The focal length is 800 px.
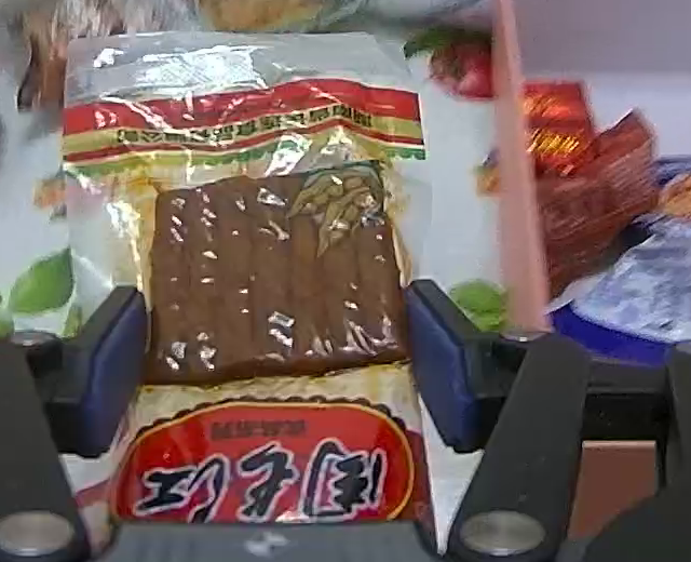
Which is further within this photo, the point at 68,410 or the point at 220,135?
the point at 220,135

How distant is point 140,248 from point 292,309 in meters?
0.037

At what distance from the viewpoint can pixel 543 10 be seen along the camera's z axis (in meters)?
0.469

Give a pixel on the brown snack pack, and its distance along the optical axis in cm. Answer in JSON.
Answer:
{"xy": [257, 242], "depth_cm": 16.0}

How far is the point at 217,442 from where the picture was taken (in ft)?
0.449

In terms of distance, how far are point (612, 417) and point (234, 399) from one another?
0.231 ft

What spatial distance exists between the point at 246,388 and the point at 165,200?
0.047m

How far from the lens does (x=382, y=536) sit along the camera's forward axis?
0.064 meters

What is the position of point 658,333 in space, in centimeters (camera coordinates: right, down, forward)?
(13.4, 2.7, 32.8)

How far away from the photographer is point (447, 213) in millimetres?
431

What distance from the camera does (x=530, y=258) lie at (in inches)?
9.78

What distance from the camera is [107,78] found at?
182mm

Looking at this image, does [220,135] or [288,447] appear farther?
[220,135]

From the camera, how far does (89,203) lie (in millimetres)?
169

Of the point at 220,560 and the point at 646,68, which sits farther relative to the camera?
the point at 646,68

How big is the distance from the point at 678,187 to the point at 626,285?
0.241 feet

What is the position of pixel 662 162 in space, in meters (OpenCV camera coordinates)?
(0.182, -0.061, 0.432)

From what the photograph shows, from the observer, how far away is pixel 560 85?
482 mm
